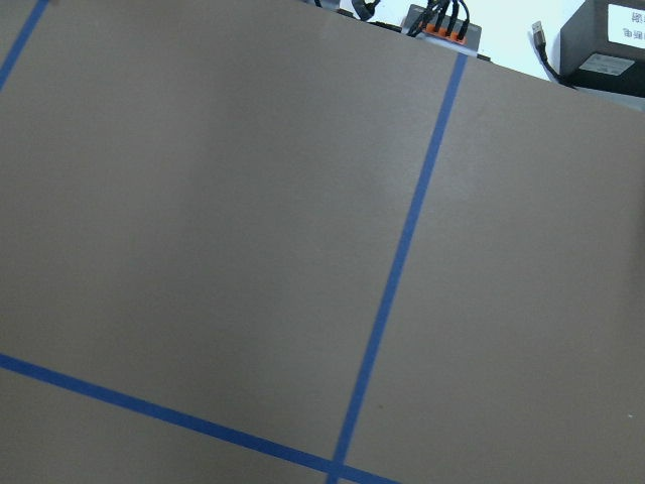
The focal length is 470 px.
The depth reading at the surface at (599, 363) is 16.1 in.
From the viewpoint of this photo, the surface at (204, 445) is 14.7 in away.
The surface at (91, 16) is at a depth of 17.6 in.
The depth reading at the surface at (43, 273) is 15.5 in.
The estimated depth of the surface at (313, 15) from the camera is 18.3 in.
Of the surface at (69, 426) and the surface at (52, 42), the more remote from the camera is the surface at (52, 42).
